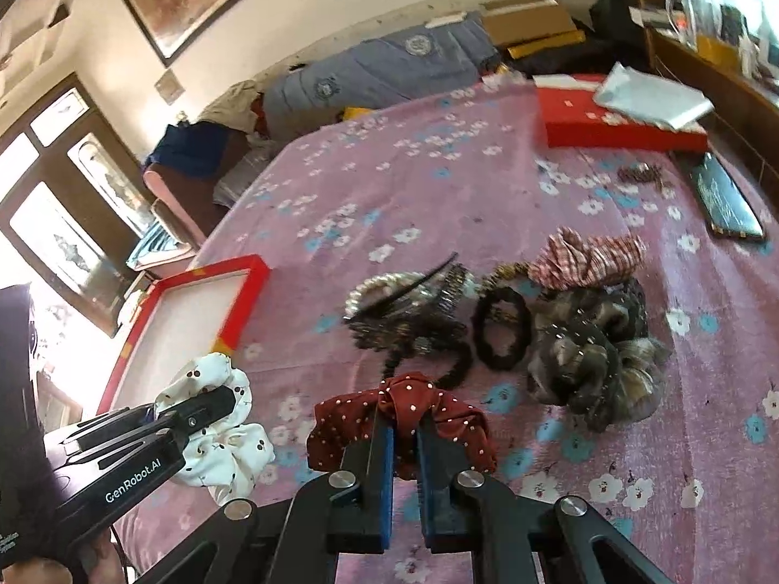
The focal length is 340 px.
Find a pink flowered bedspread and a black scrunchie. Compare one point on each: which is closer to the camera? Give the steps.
Pink flowered bedspread: at (393, 176), depth ≈ 43.1 cm
Black scrunchie: at (493, 297), depth ≈ 23.4 cm
Compare the depths: 23.4 < 43.1
Closer to the camera: black scrunchie
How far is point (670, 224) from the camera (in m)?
0.23
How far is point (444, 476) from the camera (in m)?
0.08
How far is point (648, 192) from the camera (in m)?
0.26
